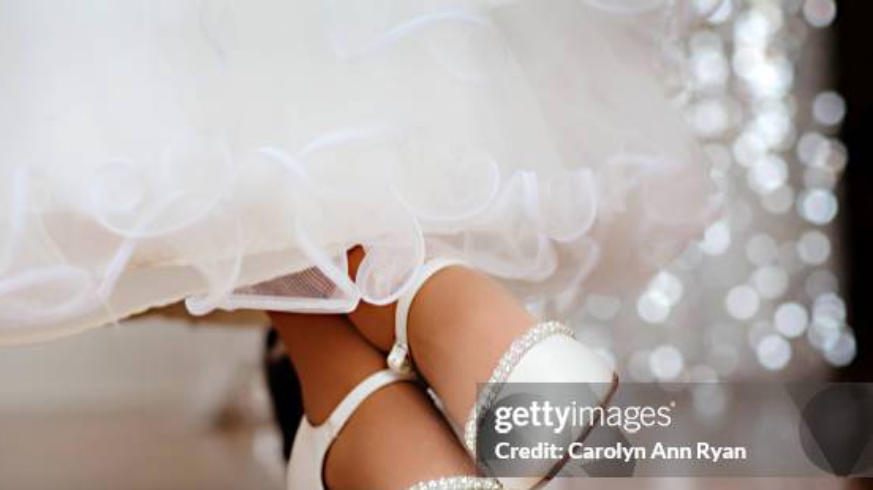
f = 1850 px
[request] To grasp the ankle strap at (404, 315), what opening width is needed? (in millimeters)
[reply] 9 millimeters wide.
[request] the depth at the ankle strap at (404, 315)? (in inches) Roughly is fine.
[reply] Roughly 47 inches from the viewpoint.
